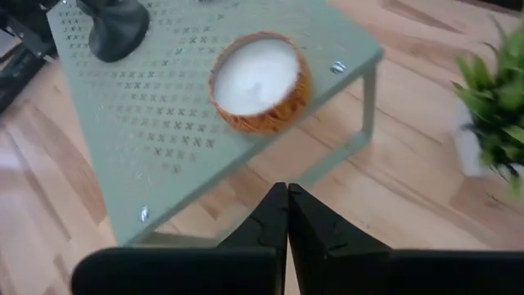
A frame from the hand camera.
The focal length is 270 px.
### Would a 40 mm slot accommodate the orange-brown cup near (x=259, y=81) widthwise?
no

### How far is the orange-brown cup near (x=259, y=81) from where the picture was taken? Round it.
~16 cm

